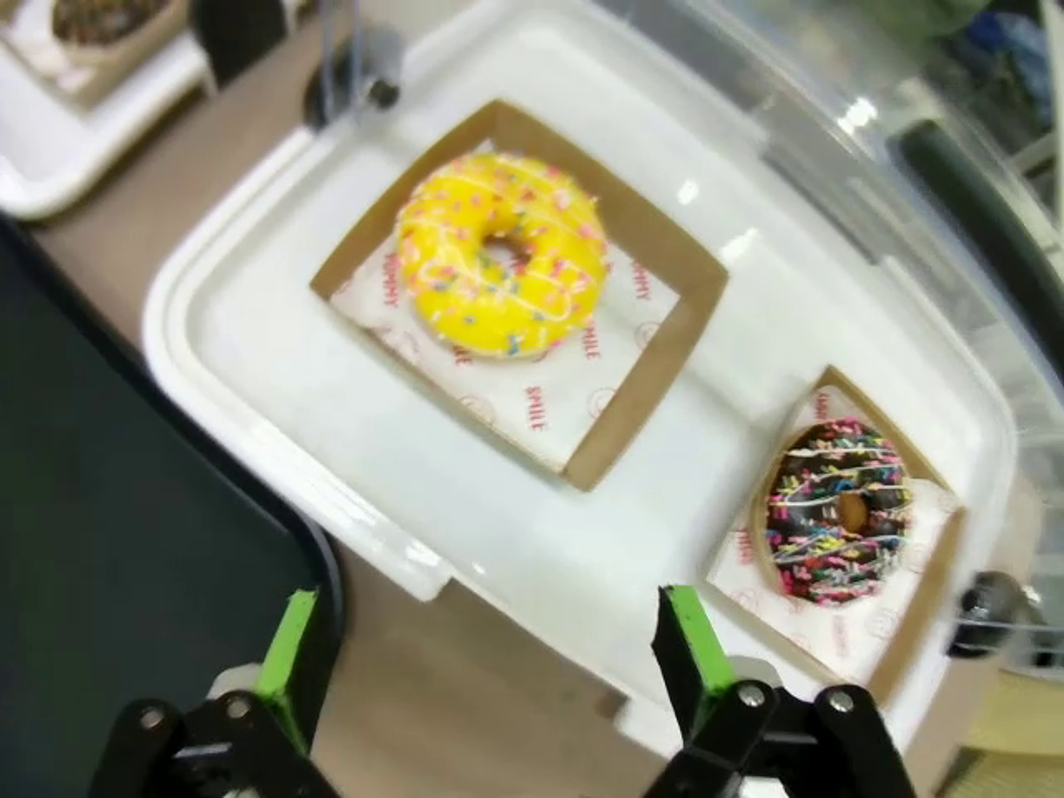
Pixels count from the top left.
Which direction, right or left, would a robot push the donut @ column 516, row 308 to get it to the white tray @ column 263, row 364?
left
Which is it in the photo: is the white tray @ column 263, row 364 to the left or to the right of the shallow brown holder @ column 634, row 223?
left
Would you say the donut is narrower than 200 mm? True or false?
True.
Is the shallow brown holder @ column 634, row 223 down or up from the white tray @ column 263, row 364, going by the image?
up
